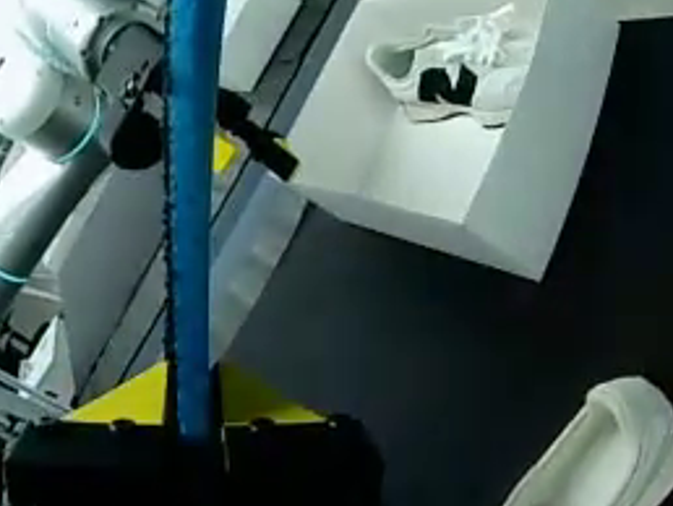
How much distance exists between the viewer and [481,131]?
0.67m

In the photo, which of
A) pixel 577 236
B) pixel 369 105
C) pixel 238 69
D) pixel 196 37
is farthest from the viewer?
pixel 238 69

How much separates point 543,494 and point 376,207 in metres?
0.33

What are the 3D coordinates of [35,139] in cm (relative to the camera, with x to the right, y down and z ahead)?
(-31.1, -11.4, 49.9)

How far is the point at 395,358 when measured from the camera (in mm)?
623

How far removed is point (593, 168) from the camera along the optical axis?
1.682 feet

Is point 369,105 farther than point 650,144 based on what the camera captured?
Yes

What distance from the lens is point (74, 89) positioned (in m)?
0.50

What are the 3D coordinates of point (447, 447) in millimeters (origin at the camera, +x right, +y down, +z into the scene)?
(116, 191, 513)

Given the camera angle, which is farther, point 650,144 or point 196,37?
point 650,144

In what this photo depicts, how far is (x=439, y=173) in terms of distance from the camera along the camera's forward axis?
2.290 ft

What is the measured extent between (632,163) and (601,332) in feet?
0.53

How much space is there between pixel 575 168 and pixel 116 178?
2.13 m

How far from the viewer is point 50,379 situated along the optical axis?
2329 millimetres

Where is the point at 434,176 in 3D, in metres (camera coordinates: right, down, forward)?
(0.129, -0.096, 0.705)

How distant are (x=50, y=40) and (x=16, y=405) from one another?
6.291ft

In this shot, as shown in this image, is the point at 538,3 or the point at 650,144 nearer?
the point at 650,144

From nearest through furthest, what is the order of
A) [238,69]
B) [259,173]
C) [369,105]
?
[369,105], [259,173], [238,69]

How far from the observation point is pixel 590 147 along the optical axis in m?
0.52

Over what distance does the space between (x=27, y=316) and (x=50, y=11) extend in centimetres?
413.6

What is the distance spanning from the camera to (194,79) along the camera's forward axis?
7.3cm

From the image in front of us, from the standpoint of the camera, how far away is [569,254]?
501 millimetres

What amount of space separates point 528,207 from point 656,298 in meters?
0.15
